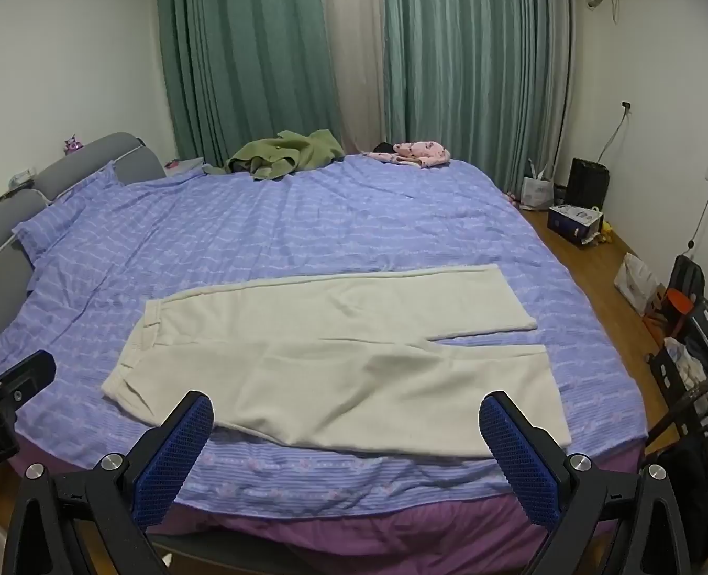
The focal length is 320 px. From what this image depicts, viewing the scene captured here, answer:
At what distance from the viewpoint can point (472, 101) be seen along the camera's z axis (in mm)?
2116

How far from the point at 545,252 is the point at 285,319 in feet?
2.74

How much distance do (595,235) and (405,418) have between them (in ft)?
7.75

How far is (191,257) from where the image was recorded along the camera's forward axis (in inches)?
35.54

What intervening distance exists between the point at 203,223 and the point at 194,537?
1014 mm

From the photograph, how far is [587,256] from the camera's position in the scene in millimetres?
1869

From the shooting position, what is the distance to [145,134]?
198.2 cm

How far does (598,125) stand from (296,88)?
8.236ft

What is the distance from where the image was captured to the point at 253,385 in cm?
53.8

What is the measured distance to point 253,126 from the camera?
2.29 metres

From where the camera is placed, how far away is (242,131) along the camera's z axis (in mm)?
2328

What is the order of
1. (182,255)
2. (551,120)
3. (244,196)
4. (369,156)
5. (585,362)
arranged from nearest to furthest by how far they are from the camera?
(585,362) < (182,255) < (244,196) < (369,156) < (551,120)

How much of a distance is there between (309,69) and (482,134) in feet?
4.71

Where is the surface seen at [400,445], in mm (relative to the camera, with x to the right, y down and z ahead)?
(75, 247, 460)

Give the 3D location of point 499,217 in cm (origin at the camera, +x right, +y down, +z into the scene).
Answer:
(54.1, -26.0, 109.4)

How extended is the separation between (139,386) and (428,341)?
596 mm

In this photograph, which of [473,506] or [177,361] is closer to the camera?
[473,506]

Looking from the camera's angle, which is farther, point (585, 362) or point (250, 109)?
point (250, 109)

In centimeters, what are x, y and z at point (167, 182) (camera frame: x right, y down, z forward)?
(-96.3, -55.3, 141.6)

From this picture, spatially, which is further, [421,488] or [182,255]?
[182,255]

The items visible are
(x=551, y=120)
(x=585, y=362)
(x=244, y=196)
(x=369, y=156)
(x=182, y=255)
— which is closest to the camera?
(x=585, y=362)

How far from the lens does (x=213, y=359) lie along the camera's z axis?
598mm

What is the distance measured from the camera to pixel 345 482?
0.43 metres
